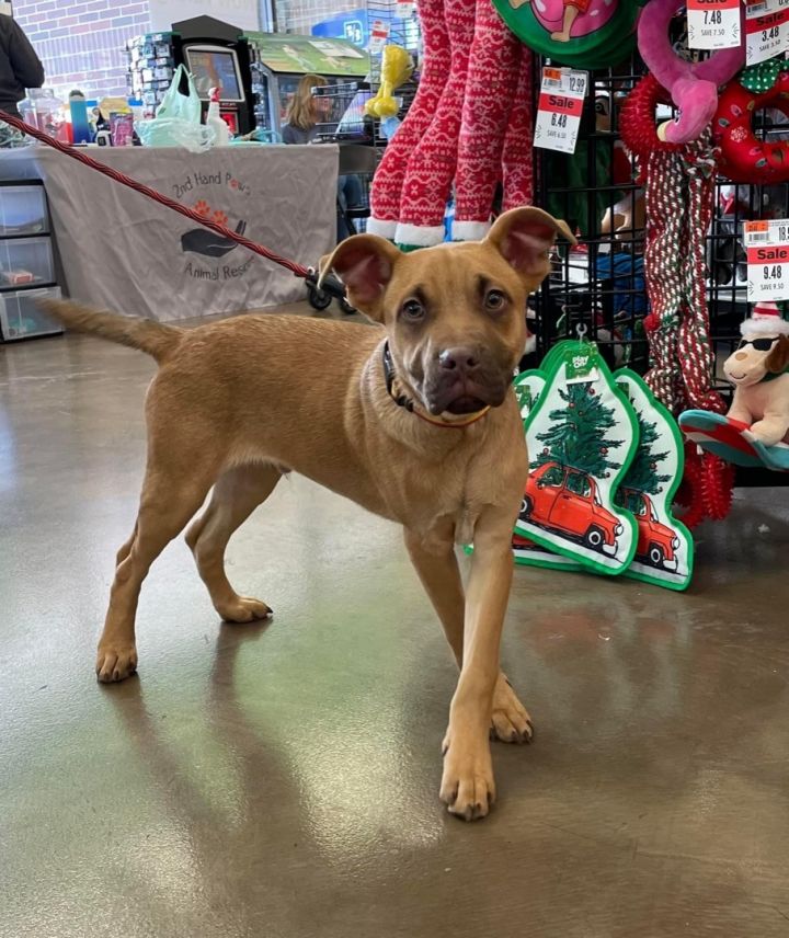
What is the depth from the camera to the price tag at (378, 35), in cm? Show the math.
Opposite edges: (381, 19), (376, 56)
Actual size across the view: about 38.8 cm
Size in the image = sqrt((381 - 376)^2 + (56 - 19)^2) = 37 px
Focal length: about 1000 px
Distance = focal length * actual size / size in the image = 1000 * 38.8 / 37 = 1048.6 cm
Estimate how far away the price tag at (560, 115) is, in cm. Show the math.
Opposite edges: (566, 68), (556, 151)
Actual size across the view: about 23.4 cm
Size in the image = sqrt((566 - 556)^2 + (151 - 68)^2) = 84 px
Distance = focal length * actual size / size in the image = 1000 * 23.4 / 84 = 278.6 cm
